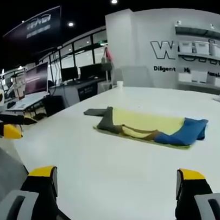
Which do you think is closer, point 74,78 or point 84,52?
point 74,78

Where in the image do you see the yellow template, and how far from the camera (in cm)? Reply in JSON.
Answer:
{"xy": [136, 133], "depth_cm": 36.6}

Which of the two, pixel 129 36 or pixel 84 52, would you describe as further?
pixel 84 52

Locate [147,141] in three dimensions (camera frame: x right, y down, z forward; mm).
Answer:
(119, 99, 342)

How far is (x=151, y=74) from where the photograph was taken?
2593 mm

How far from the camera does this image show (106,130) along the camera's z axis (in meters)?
0.43

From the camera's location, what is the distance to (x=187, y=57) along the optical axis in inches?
77.39

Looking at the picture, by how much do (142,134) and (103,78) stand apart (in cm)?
262.6

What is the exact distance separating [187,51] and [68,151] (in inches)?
90.28

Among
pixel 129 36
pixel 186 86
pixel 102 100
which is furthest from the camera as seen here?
pixel 129 36

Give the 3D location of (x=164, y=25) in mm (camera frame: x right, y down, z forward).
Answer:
(1252, -2056, 1963)

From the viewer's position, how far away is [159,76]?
2505 mm

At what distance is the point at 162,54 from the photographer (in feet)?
7.49

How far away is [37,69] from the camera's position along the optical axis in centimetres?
72.5

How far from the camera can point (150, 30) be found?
2195 millimetres

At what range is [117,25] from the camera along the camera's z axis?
92.47 inches

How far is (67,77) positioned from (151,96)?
261.7 centimetres

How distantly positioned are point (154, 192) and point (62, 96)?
8.970 ft
